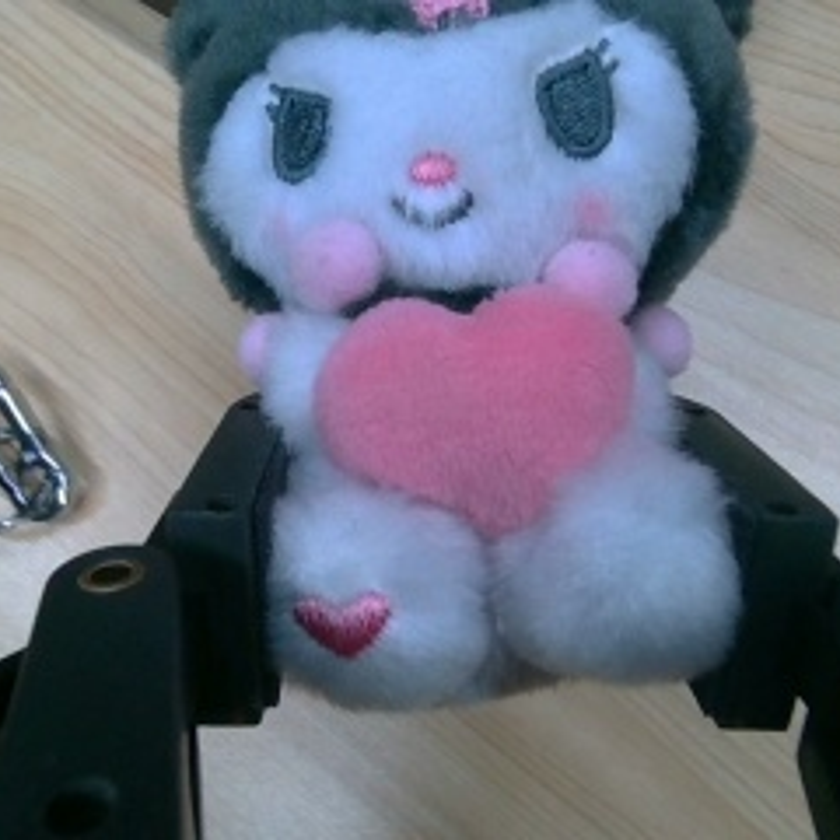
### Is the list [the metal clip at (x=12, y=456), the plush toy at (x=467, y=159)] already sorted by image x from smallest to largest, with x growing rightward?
yes

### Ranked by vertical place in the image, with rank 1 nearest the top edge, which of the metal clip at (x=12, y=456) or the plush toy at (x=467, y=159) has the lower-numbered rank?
the plush toy

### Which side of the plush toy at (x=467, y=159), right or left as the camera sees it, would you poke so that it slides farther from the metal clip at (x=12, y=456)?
left

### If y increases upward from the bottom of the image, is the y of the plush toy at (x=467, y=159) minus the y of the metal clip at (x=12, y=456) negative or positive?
positive

